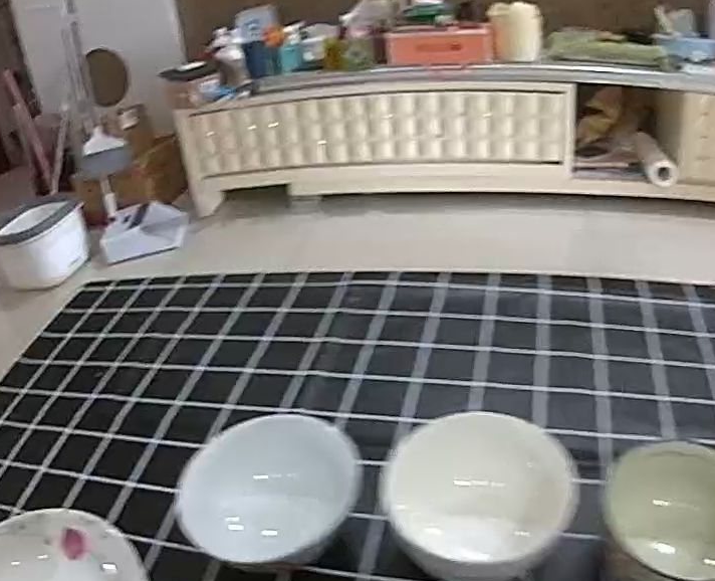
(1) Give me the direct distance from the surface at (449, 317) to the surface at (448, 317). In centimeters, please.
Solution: approx 0.1 centimeters
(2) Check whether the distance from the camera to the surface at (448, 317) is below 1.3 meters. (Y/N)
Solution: Y
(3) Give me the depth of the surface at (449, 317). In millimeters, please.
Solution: Somewhere near 571 millimeters.
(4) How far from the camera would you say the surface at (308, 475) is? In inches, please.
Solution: The camera is 15.4 inches from the surface at (308, 475).
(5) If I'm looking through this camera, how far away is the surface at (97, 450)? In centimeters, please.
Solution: 48.1 centimeters.
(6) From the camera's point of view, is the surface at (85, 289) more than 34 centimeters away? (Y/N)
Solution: Y
